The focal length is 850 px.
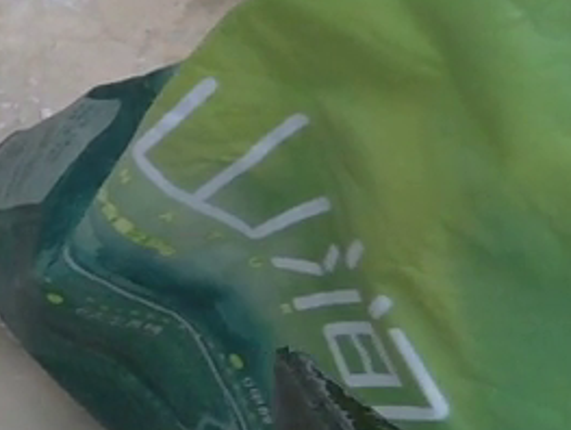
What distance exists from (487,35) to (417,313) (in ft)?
0.195

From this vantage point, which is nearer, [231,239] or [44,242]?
[231,239]

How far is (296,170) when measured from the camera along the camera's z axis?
0.181 meters

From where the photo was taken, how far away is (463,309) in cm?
16.9

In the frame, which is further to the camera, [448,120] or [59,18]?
[59,18]

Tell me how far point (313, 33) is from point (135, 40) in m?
0.258

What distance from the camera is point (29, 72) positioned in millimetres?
367

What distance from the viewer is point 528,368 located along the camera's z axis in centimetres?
16.8

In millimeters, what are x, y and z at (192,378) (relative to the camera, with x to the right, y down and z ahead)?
(-29, 50, 259)

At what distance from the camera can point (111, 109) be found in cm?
27.1

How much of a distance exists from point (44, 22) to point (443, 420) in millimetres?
273

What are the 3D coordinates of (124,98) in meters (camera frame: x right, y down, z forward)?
(-0.052, -0.037, 0.268)

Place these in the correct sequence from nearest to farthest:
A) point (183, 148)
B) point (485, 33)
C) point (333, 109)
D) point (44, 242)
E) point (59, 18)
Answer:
point (485, 33) → point (333, 109) → point (183, 148) → point (44, 242) → point (59, 18)

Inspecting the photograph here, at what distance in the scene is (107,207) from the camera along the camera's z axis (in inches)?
8.17

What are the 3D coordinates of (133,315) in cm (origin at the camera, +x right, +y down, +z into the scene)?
(-4.5, 3.0, 24.4)

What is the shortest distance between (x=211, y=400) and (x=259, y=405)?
22mm

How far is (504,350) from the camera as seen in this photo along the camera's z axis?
16.9cm

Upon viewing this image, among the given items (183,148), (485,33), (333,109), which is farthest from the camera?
(183,148)

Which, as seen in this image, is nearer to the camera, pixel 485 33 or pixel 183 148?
pixel 485 33

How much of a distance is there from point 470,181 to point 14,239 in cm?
16.1

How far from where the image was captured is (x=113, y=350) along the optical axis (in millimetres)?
267

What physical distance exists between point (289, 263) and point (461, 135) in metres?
0.064

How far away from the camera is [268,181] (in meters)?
0.188
